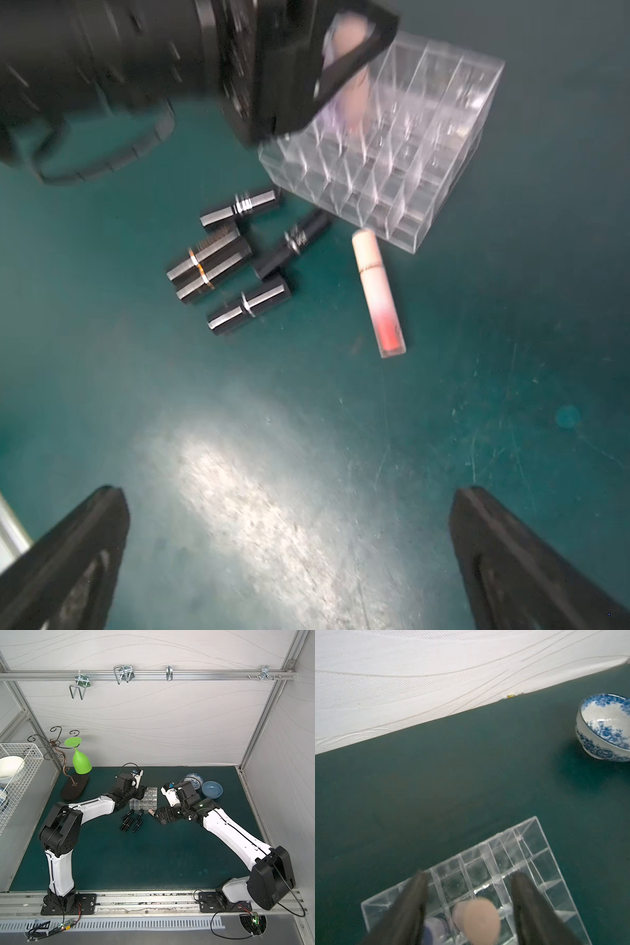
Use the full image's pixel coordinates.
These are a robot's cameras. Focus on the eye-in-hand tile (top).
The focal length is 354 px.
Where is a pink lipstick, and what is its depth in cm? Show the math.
Position in the image: (377, 289)
Edges: (361, 230), (395, 355)
Apparent size = √((395 - 361)² + (355 - 230)²) = 130 px
True size ≈ 9.6 cm
Distance from the camera = focal length · true size / apparent size = 354 · 9.6 / 130 = 26.1 cm
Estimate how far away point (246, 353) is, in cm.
30.9
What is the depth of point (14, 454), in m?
0.364
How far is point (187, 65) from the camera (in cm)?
15.3
